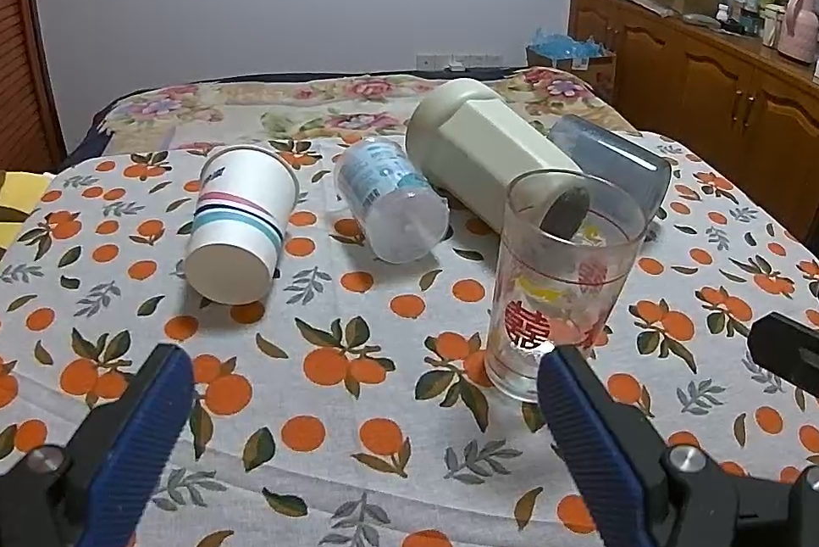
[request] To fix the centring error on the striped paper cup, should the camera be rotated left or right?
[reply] left
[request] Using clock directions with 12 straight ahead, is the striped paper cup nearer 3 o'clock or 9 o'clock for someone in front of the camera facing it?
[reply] 3 o'clock
